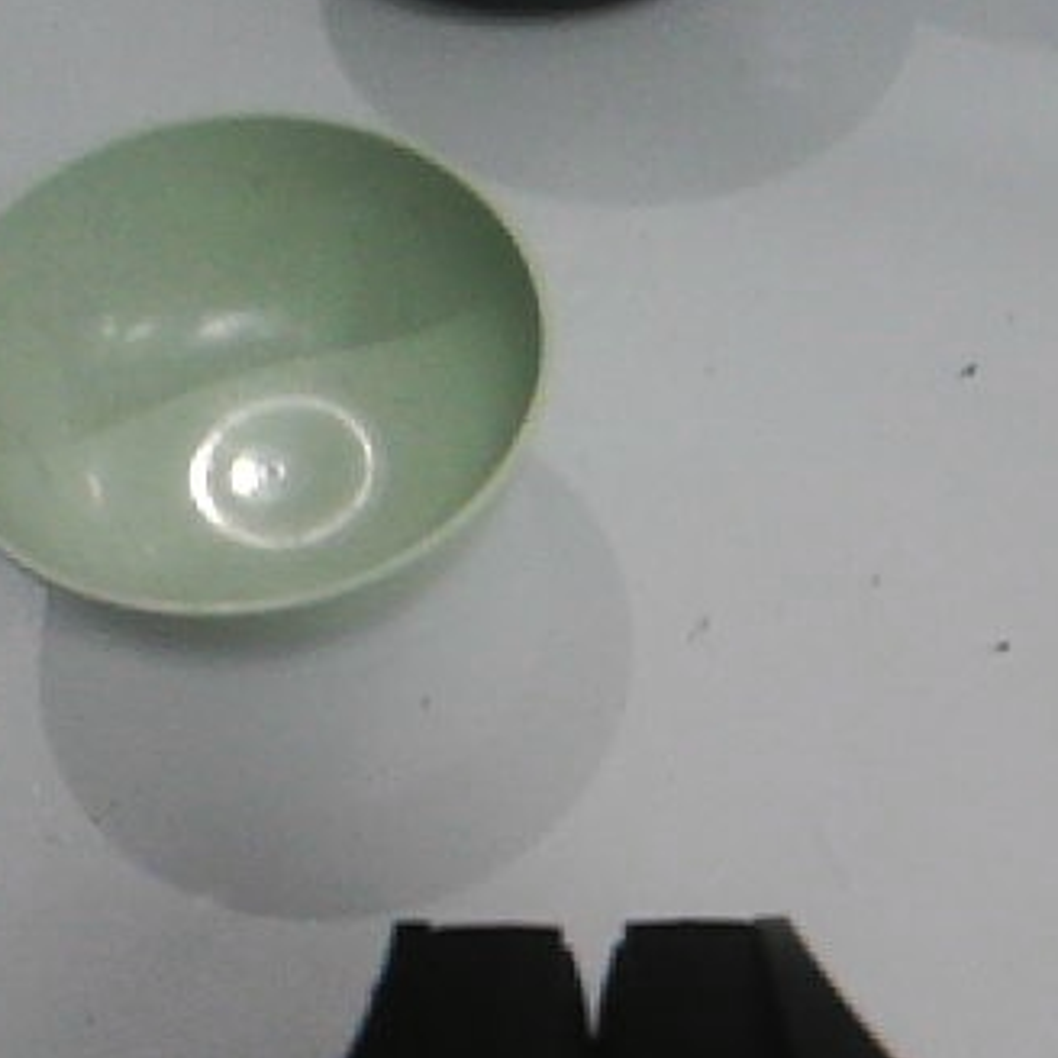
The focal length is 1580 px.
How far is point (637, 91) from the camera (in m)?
0.455
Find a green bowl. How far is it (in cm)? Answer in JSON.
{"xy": [227, 369], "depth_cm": 40.9}
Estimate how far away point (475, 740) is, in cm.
36.1
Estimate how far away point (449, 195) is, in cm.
36.9
